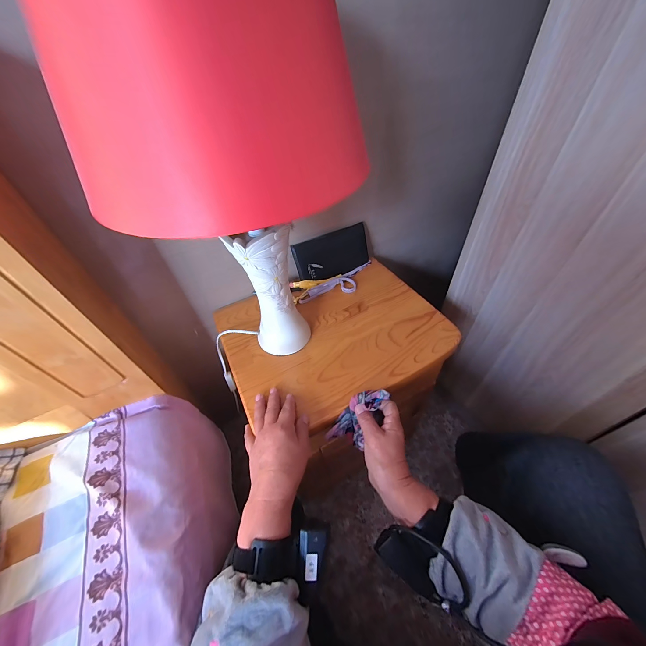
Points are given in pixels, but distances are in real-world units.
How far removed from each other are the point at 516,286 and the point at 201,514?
69.2 cm

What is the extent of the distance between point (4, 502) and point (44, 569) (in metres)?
0.141

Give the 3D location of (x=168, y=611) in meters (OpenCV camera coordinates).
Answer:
(-0.193, 0.359, 0.340)

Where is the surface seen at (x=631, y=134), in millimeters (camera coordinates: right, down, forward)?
(366, -223, 324)

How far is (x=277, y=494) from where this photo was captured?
31.9cm

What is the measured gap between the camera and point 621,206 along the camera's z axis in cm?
35.7

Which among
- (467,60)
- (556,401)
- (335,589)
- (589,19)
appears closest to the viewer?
(589,19)

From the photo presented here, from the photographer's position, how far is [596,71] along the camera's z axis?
325mm

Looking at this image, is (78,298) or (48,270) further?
(78,298)

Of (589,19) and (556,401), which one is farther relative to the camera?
(556,401)

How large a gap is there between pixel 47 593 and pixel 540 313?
86.6cm

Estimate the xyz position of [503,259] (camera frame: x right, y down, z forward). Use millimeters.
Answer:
(350, -123, 530)

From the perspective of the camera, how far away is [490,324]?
0.623 meters

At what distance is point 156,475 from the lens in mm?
440

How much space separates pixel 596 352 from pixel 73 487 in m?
0.879

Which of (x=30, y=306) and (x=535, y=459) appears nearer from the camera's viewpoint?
(x=30, y=306)

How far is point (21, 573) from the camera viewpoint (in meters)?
0.367

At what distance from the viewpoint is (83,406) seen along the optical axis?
0.480 metres

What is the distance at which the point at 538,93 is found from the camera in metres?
0.377

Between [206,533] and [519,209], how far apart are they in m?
0.738

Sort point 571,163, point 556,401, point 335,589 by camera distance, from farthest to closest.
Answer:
point 335,589 > point 556,401 > point 571,163

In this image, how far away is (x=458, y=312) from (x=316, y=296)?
0.372 meters

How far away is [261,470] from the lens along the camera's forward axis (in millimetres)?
341
